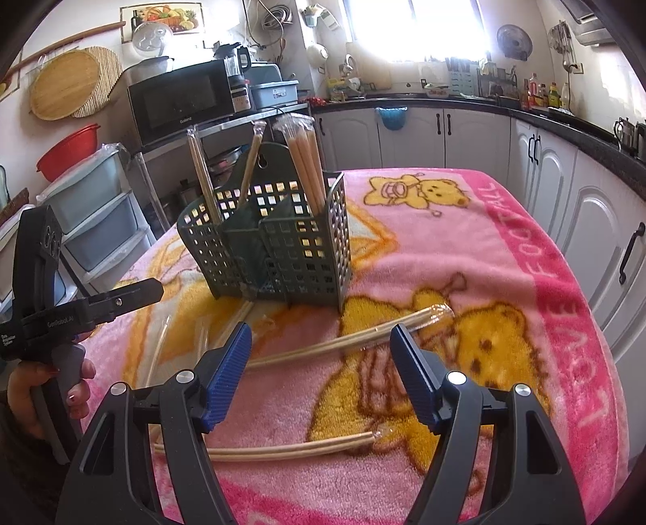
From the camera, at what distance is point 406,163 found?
54.24 inches

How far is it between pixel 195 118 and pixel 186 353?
0.861 m

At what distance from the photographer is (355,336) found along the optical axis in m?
0.218

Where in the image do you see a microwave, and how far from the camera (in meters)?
[182, 101], 0.650 meters

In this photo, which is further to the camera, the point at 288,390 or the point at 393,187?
the point at 393,187

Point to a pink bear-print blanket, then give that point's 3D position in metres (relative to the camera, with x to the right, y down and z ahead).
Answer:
(464, 250), at (0.188, -0.019, 0.283)

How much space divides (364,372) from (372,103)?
1501mm

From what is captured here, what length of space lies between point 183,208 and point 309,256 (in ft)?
3.581

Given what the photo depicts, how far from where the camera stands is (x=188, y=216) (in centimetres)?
25.4

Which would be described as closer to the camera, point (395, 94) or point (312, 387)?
point (312, 387)

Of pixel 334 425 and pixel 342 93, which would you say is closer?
pixel 334 425

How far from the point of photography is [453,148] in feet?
3.854

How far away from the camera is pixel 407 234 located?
13.31 inches

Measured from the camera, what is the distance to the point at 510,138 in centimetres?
94.1

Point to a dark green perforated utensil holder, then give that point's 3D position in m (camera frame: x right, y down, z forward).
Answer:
[283, 238], at (-0.033, -0.024, 0.215)

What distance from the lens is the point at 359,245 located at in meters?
0.336

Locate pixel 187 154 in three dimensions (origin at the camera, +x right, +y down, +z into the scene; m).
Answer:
(-0.726, -0.609, 1.113)

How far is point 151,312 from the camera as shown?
0.998 ft

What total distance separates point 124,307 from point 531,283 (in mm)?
381

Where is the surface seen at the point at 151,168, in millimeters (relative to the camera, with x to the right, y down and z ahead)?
(-846, -489, 959)
